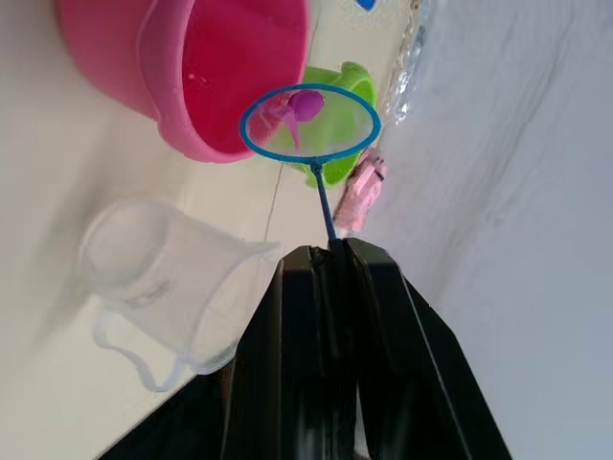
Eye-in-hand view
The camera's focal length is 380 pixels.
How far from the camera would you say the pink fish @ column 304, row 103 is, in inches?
8.2 inches
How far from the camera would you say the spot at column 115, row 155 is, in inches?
9.4 inches
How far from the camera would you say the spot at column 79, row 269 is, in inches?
9.9 inches
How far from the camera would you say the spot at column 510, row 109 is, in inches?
25.2 inches
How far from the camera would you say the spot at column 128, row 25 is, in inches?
5.9 inches
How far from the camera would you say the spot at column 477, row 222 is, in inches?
27.2 inches
